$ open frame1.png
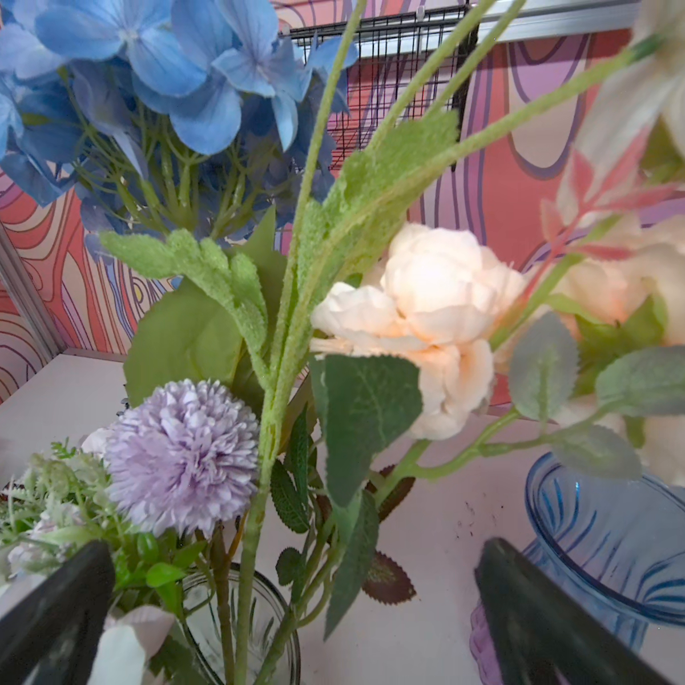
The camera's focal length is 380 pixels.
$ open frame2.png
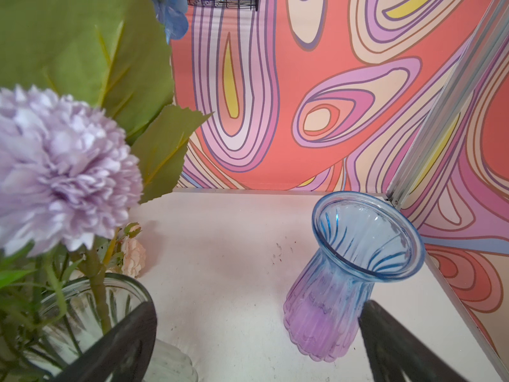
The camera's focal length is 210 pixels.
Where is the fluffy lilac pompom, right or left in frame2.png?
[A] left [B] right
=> [A]
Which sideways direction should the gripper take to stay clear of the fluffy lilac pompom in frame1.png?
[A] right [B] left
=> [A]
